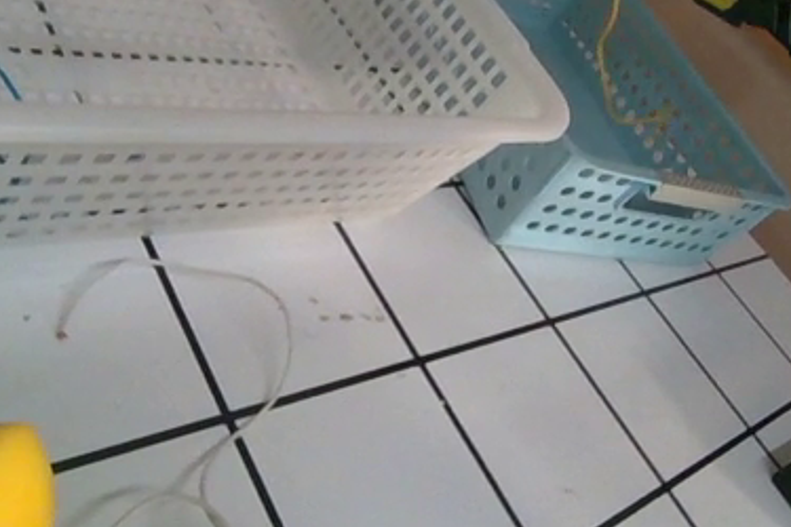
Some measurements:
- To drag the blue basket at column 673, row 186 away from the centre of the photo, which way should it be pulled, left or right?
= right
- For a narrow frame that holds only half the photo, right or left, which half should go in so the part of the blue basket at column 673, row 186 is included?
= right
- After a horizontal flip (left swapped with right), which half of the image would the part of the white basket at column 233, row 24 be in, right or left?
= right
